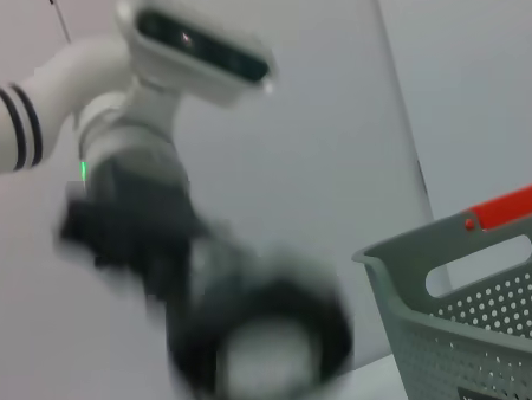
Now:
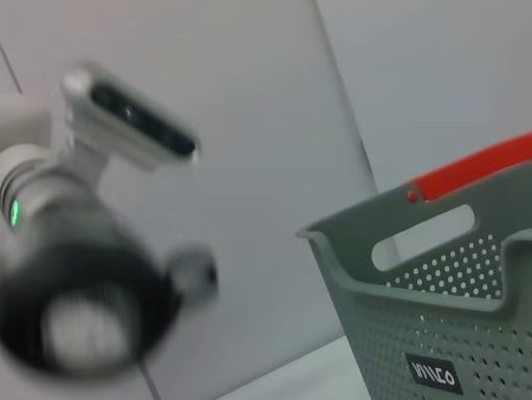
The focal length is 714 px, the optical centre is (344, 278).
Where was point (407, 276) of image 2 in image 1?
[460, 304]
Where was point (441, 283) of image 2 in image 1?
[494, 313]
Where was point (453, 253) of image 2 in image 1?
[508, 283]
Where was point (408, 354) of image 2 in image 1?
[460, 388]
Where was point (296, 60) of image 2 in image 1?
[358, 80]
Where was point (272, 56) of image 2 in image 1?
[335, 74]
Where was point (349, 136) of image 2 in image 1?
[406, 157]
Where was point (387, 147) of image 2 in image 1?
[444, 169]
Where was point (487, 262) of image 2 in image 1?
out of view
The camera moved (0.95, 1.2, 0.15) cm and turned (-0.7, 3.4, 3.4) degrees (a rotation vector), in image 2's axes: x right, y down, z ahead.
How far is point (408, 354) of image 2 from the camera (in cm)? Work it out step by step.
In image 1: (460, 388)
Lens distortion: small
Corrected for the turn = (460, 388) rotated by (0.7, -3.4, -3.4) degrees = (423, 372)
Shift in y = 372 − 354 = 18 px
Pixels from centre = 372 − 278 = 94 px
Depth = (focal length × move down − pixels from centre × move ahead) / shift = (714 × 1.2 − 94 × 0.15) / 18 = (856.8 − 14.1) / 18 = 842.7 / 18 = 46.8 cm
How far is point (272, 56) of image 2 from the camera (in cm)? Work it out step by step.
In image 1: (335, 74)
Lens distortion: small
Corrected for the turn = (335, 74) rotated by (0.7, -3.4, -3.4) degrees = (280, 66)
Shift in y = 66 − 56 = 10 px
Pixels from centre = 66 − 278 = -212 px
Depth = (focal length × move down − pixels from centre × move ahead) / shift = (714 × 1.2 − (-212) × 0.15) / 10 = (856.8 − (-31.8)) / 10 = 888.6 / 10 = 88.9 cm
